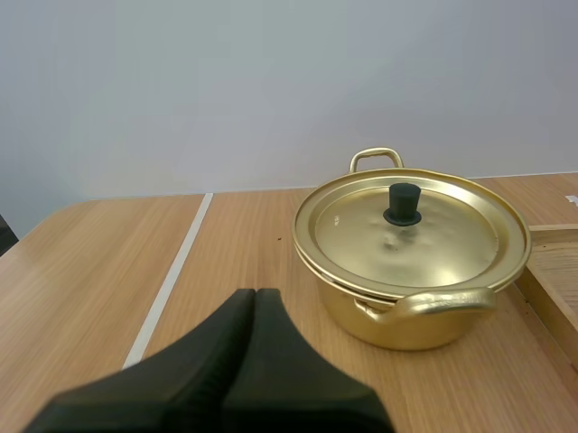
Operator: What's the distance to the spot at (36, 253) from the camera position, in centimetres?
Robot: 39.9 cm
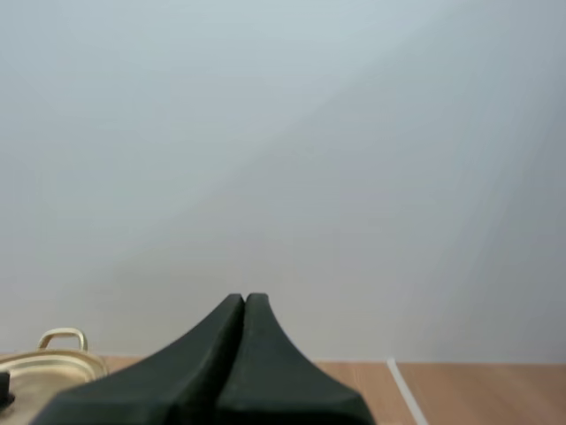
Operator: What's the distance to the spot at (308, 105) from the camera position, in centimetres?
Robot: 42.5 cm
